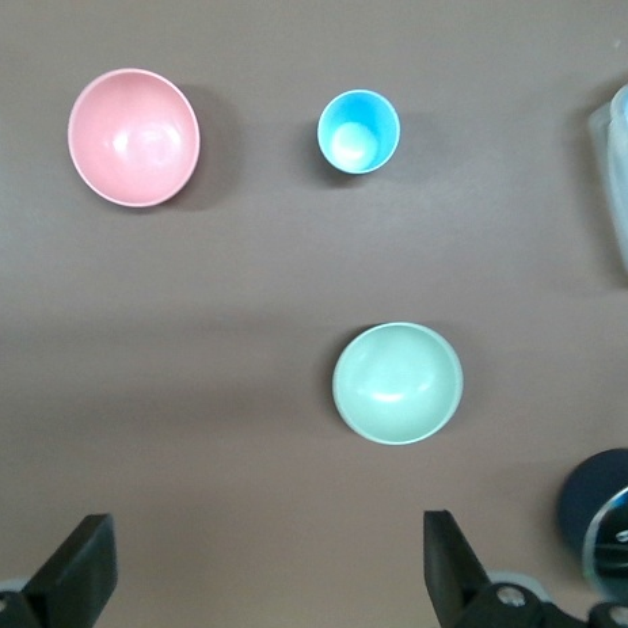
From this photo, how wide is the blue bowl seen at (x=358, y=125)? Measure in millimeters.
81 millimetres
